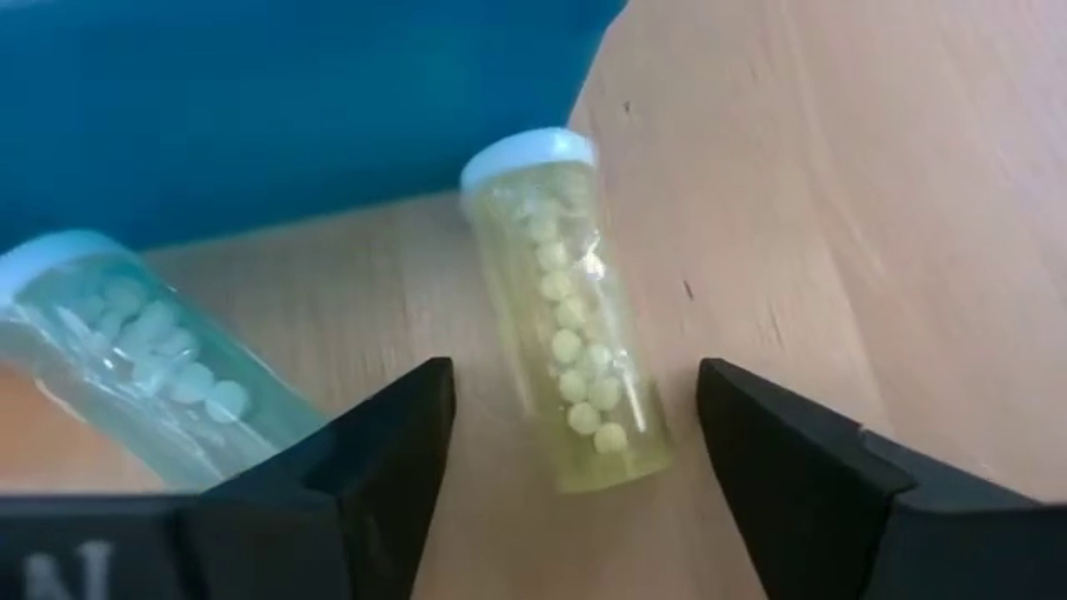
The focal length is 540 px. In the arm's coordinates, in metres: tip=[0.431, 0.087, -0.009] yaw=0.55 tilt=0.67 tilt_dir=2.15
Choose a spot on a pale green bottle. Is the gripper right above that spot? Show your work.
Pale green bottle: pixel (567, 334)
Going straight down, the gripper lands at: (584, 393)
Gap right in the picture ≈ -0.004 m
Gap up in the picture ≈ 0.011 m
Picture right, in the arm's axes = (cos(yaw), sin(yaw)) = (cos(0.55), sin(0.55)) = (0.853, 0.523)
Picture up, in the arm's axes = (-sin(yaw), cos(yaw)) = (-0.523, 0.853)
Move = gap right · picture right + gap up · picture up = -0.004 · (0.853, 0.523) + 0.011 · (-0.523, 0.853) = (-0.009, 0.007) m
New position = tip + move = (0.431, 0.087) + (-0.009, 0.007) = (0.422, 0.094) m
Length of the move = √((-0.009)² + 0.007²) = 0.011 m
Lined up (within 0.02 m)? 0.011 < 0.02, so yes
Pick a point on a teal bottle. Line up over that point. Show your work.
Teal bottle: pixel (144, 360)
Going straight down, the gripper lands at: (584, 393)
Gap right in the picture ≈ -0.075 m
Gap up in the picture ≈ 0.002 m
Picture right, in the arm's axes = (cos(yaw), sin(yaw)) = (cos(0.55), sin(0.55)) = (0.853, 0.523)
Picture up, in the arm's axes = (-sin(yaw), cos(yaw)) = (-0.523, 0.853)
Move = gap right · picture right + gap up · picture up = -0.075 · (0.853, 0.523) + 0.002 · (-0.523, 0.853) = (-0.065, -0.038) m
New position = tip + move = (0.431, 0.087) + (-0.065, -0.038) = (0.366, 0.049) m
Length of the move = √((-0.065)² + (-0.038)²) = 0.075 m
Already lined up (within 0.02 m)? 0.075 ≥ 0.02, so no
